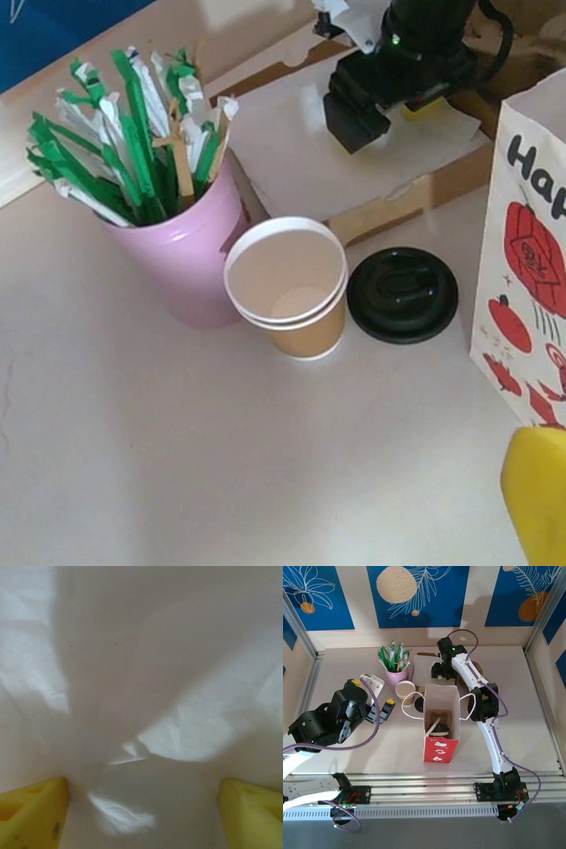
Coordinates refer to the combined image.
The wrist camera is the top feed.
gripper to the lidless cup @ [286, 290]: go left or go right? right
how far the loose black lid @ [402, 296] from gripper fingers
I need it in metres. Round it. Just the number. 0.40
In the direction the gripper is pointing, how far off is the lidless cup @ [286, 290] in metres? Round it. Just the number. 0.29
